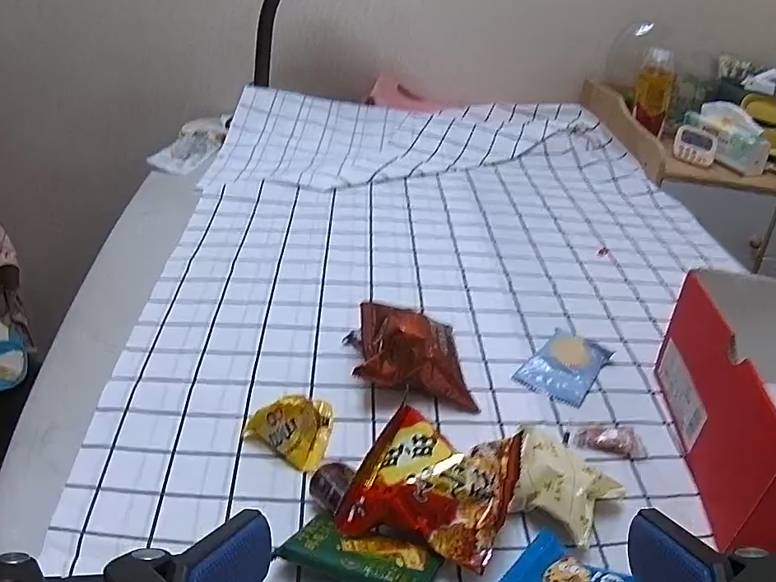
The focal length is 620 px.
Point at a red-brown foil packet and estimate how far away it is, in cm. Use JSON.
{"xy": [412, 353], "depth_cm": 45.0}
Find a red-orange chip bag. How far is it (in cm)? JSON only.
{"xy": [433, 489], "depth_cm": 34.1}
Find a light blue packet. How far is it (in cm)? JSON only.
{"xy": [564, 365], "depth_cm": 51.6}
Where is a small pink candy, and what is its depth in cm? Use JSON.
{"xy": [610, 441], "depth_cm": 45.7}
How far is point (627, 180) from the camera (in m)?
0.922
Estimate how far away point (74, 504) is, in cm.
34.9
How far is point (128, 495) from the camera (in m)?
0.365
